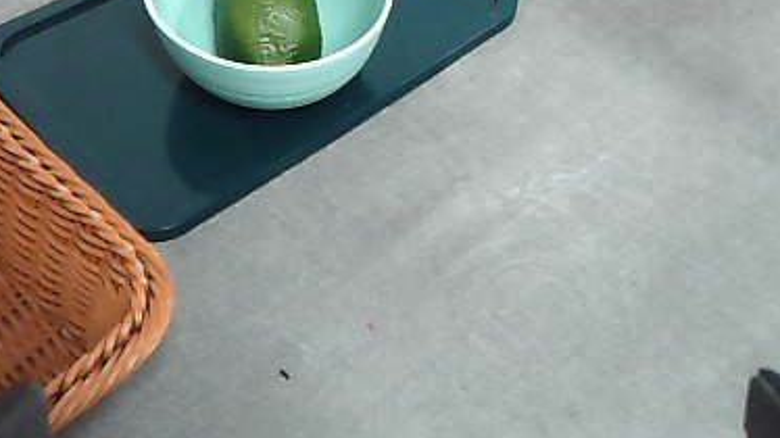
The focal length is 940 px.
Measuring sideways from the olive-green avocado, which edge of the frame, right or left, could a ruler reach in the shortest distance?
Left

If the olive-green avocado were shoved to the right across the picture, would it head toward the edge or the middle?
The middle

